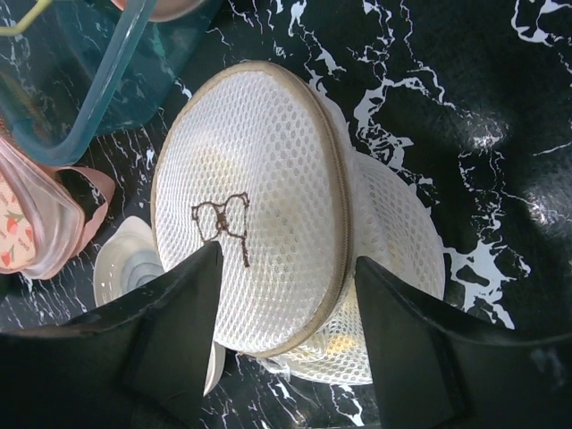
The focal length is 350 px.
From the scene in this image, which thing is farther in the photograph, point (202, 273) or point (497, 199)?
point (497, 199)

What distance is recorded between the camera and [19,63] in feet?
1.279

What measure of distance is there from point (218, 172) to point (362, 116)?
0.096 meters

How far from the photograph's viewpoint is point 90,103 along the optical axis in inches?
8.74

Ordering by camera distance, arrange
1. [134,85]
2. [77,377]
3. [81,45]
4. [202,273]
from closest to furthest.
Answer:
1. [77,377]
2. [202,273]
3. [134,85]
4. [81,45]

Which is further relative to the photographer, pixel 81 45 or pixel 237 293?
pixel 81 45

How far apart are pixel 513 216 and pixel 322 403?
208mm

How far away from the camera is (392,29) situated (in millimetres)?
197

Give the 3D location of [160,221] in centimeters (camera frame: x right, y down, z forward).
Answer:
(-8.7, 0.2, 23.6)

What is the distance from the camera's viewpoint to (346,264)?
14.2 centimetres

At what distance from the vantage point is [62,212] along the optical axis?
0.410m

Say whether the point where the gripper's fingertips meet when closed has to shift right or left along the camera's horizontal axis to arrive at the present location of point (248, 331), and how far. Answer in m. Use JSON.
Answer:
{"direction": "left", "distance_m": 0.019}

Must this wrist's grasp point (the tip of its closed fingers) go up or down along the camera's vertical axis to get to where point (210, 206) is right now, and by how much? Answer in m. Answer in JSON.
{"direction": "up", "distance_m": 0.026}

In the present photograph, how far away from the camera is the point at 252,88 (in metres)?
0.170

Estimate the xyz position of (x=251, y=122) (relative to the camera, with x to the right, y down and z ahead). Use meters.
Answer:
(-0.018, -0.046, 0.170)

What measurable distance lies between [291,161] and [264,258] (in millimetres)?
48

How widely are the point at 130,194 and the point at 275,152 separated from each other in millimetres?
257

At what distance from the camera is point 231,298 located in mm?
184

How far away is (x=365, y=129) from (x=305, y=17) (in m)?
0.082

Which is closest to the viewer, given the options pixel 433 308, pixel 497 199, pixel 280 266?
pixel 433 308

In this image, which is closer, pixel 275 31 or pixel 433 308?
pixel 433 308

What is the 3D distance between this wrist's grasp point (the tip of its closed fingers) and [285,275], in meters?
0.012

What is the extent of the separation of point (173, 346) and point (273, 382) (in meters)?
0.260

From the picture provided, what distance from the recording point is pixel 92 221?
40.9 cm

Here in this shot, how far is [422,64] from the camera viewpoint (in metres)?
0.193

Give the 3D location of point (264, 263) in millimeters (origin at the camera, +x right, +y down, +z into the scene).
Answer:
(-12, 21, 168)

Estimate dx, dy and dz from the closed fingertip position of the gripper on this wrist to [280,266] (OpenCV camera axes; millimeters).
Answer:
(-3, 3, 12)
